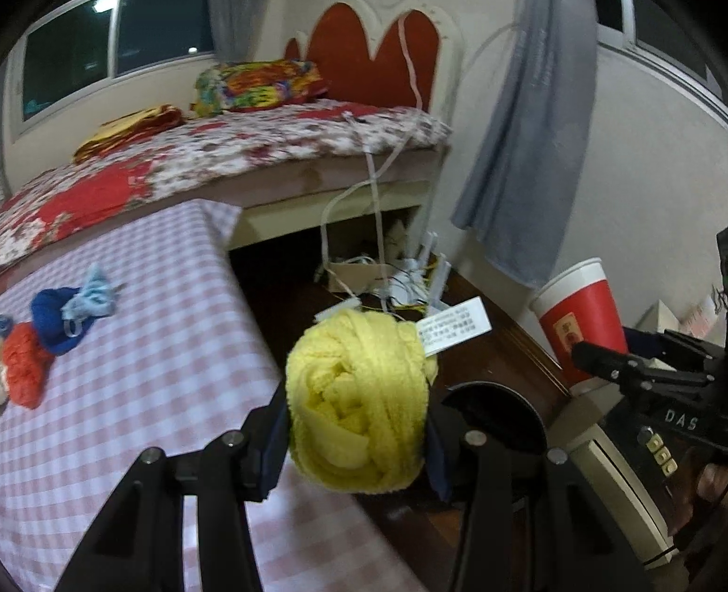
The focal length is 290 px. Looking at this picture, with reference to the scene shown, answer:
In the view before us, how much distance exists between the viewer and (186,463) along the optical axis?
0.063 meters

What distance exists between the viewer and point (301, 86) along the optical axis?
105.8 cm

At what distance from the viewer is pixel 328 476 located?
9.0cm

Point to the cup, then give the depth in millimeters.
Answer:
[580, 324], 147 millimeters

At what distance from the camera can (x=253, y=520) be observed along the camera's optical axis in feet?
0.424

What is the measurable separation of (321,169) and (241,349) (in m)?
0.524

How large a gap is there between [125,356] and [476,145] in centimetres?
92.0

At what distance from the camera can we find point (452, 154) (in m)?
0.814

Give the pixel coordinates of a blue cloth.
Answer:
(56, 319)

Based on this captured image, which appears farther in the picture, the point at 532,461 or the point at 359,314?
the point at 359,314

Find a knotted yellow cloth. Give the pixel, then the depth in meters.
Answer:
(359,399), 0.091 meters

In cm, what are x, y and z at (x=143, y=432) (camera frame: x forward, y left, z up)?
(15.6, 17.1, -10.5)

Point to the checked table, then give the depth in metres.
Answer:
(150, 366), 0.201 metres

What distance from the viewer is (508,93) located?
1.471 feet

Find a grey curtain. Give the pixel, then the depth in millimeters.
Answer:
[526,131], 451 millimeters

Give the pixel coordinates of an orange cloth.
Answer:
(23, 366)

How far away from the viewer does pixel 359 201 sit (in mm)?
751

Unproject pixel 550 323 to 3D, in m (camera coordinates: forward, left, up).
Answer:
(0.171, -0.131, -0.018)

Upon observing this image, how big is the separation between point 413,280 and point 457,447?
36.17 inches

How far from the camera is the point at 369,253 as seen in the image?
105.5 cm

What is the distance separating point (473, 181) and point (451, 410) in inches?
25.50

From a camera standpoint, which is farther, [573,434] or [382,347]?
[573,434]

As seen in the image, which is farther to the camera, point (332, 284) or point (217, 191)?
point (332, 284)
